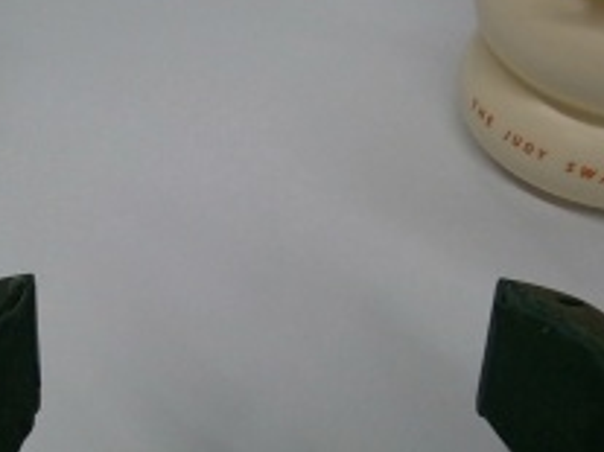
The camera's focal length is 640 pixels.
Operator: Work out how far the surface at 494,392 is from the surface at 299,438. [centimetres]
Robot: 7.4 centimetres
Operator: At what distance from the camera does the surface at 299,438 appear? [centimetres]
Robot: 15.9 centimetres
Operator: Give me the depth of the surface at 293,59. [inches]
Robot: 10.6 inches
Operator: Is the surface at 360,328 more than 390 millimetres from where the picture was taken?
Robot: No
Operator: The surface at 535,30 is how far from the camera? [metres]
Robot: 0.178 metres
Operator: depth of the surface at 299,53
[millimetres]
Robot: 271 millimetres
